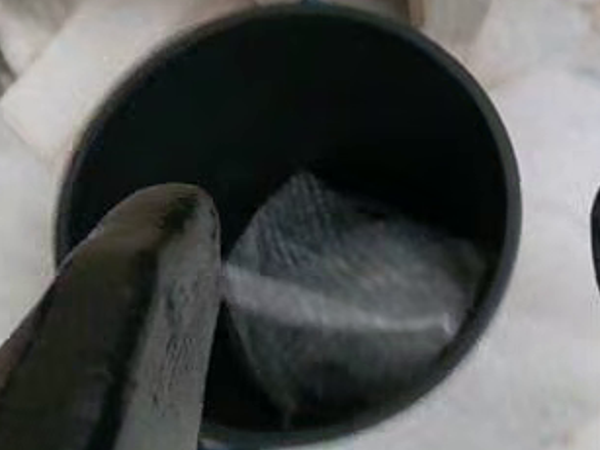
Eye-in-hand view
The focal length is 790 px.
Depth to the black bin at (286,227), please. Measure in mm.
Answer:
685
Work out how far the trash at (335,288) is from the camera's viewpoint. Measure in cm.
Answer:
66.1
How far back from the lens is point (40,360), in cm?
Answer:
6.4
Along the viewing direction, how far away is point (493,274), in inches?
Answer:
18.1
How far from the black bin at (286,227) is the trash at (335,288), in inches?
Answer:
2.7
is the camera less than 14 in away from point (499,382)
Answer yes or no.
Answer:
no
